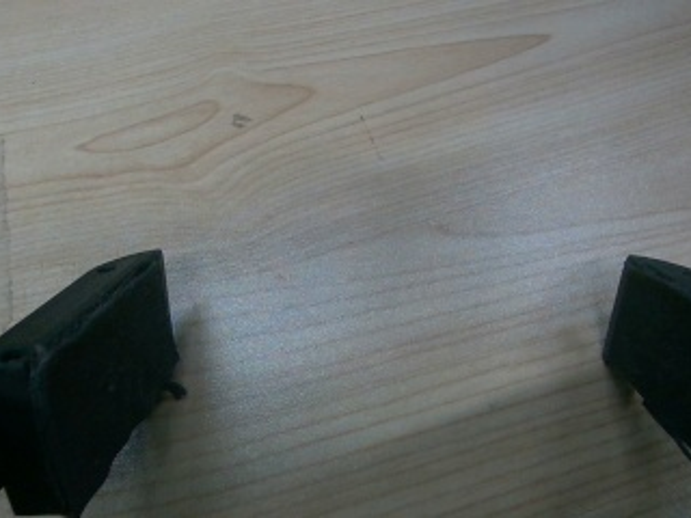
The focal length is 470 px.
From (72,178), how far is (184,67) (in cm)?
5.2

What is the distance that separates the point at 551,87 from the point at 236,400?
0.135 meters

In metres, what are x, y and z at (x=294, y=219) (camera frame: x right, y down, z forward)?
(-0.014, -0.011, 0.131)

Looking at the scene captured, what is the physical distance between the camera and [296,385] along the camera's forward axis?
4.41 inches

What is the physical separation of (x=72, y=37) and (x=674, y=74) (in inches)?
7.99

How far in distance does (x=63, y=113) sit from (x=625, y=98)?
0.178 metres

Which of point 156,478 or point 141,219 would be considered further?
point 141,219

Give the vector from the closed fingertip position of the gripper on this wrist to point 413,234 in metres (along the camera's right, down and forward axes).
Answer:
(0.008, -0.013, 0.016)

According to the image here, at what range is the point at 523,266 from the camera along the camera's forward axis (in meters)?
0.124

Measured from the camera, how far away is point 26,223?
0.426 feet

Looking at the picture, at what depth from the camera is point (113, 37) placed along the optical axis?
0.160m

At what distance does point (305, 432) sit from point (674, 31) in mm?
179

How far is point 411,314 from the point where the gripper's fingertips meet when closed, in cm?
1.2

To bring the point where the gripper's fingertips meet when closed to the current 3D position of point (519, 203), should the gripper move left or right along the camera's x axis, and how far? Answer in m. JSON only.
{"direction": "right", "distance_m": 0.039}

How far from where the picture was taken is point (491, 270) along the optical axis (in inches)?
4.87

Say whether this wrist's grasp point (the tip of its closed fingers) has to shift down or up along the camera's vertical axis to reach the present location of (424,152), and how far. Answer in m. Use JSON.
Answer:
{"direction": "up", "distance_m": 0.038}

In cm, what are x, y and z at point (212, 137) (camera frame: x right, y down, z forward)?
(-4.1, -3.7, 14.3)

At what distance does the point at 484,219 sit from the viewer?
0.130 metres

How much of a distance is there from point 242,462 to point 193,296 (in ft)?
0.141

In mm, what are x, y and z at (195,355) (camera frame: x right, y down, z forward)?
(-36, 23, 113)

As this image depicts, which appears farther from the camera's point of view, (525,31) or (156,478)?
(525,31)

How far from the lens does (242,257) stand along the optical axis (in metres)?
0.126

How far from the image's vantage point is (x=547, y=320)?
11.8 cm

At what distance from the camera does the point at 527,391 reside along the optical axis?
0.364 feet
